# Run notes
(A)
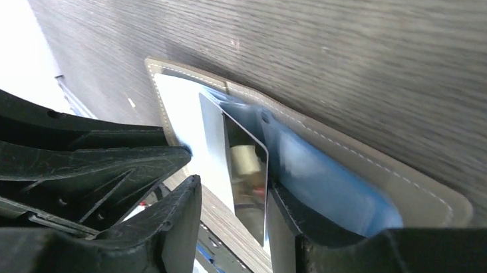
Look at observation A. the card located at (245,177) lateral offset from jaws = 0.006 meters to the right
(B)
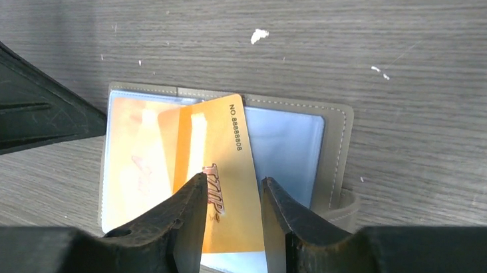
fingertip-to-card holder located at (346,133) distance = 0.062 meters
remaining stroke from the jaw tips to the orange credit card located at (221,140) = 0.025 meters
